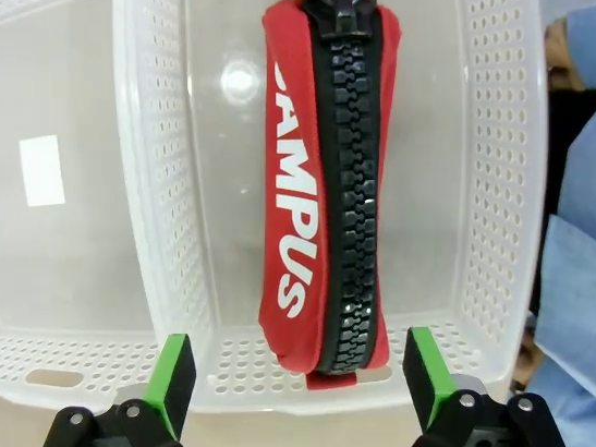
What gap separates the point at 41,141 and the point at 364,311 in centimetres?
24.4

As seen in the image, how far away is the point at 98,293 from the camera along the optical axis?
273 mm

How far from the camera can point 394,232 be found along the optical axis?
270 mm

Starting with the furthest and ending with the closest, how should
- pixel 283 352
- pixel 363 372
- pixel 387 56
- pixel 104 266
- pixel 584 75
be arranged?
1. pixel 584 75
2. pixel 104 266
3. pixel 363 372
4. pixel 283 352
5. pixel 387 56

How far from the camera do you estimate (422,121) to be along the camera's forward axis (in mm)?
248

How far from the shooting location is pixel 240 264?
0.893 ft

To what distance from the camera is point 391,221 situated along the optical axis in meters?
0.268

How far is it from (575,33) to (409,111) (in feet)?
0.802

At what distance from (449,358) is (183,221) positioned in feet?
0.631

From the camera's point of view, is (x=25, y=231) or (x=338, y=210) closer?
(x=338, y=210)

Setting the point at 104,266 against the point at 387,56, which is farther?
the point at 104,266

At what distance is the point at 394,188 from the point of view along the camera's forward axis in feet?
0.857

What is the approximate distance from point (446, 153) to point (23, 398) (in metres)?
0.347

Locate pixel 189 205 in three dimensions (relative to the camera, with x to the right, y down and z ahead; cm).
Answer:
(-6.9, -1.1, 24.4)

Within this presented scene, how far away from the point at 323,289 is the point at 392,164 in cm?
11.9

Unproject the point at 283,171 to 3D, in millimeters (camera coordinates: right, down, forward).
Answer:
(-8, -30, 226)

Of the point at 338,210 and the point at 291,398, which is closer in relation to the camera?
the point at 338,210

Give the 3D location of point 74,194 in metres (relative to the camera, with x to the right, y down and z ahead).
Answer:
(-0.159, -0.021, 0.252)

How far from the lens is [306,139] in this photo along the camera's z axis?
0.516 ft

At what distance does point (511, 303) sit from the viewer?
21.6 centimetres

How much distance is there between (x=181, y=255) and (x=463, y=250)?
0.191 m

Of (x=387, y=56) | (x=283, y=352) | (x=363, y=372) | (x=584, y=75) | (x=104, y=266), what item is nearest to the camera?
(x=387, y=56)

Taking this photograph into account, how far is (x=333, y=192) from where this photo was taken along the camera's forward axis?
0.154 m
